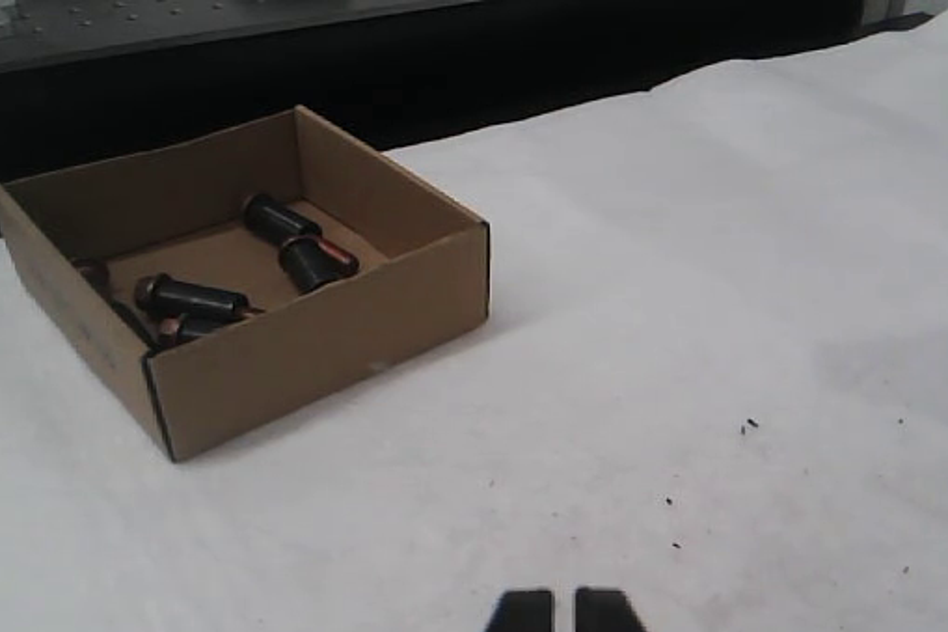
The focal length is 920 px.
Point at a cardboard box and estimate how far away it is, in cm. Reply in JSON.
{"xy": [148, 213], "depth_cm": 42.7}
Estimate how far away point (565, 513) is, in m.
0.33
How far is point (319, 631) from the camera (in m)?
0.28
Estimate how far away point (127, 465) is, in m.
0.33
